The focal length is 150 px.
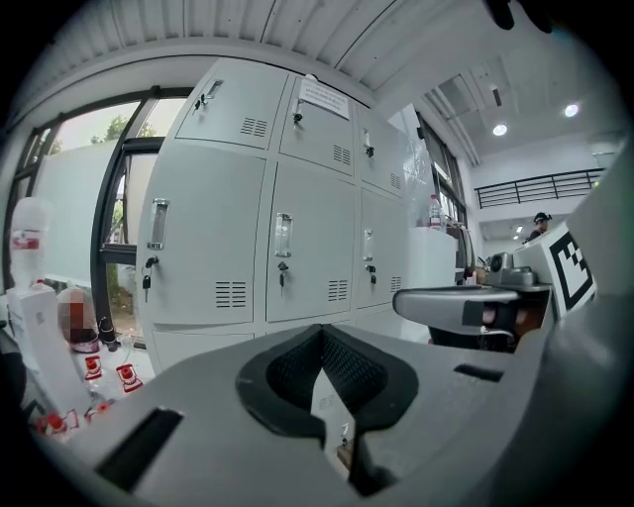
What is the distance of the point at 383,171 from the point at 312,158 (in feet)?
1.09

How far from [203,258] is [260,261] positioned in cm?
12.8

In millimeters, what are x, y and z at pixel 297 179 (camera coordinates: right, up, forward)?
(-56, 202, 389)

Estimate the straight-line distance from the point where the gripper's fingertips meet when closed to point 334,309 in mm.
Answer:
348

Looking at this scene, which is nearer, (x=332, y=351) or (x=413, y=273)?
(x=332, y=351)

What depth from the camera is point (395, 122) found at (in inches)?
56.36

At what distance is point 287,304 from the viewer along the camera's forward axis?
37.1cm

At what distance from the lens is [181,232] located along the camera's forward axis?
0.25 metres

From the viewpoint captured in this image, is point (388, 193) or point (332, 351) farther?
point (388, 193)

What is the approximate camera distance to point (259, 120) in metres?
0.34

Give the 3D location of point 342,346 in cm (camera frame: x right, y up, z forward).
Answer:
(1.4, -5.6, 8.0)

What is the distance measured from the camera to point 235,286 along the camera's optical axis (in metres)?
0.31

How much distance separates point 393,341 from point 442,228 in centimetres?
96.4

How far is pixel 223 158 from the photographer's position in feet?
0.97

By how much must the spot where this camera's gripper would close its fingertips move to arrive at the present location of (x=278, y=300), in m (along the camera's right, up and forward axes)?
(-0.107, -0.068, 0.251)

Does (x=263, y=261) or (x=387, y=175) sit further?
(x=387, y=175)

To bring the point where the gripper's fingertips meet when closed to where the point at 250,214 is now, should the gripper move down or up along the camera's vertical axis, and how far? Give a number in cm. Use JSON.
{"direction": "up", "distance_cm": 14.4}

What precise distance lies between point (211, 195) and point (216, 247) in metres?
0.12

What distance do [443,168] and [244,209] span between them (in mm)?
4702

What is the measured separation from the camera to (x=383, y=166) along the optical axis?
55.8 cm

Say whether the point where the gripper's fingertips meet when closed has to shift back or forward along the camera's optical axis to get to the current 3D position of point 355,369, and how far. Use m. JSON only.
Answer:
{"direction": "back", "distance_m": 0.041}

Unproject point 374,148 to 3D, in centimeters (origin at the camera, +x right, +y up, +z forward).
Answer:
(24.2, 44.6, 54.1)

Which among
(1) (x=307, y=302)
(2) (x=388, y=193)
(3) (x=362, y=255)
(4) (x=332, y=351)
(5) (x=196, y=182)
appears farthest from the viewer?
(2) (x=388, y=193)

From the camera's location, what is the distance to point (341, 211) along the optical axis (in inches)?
17.74

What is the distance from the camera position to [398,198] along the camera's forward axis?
1.946 ft

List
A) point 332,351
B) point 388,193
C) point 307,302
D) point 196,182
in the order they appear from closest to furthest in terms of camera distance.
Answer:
1. point 332,351
2. point 196,182
3. point 307,302
4. point 388,193

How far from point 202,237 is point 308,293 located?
0.29m
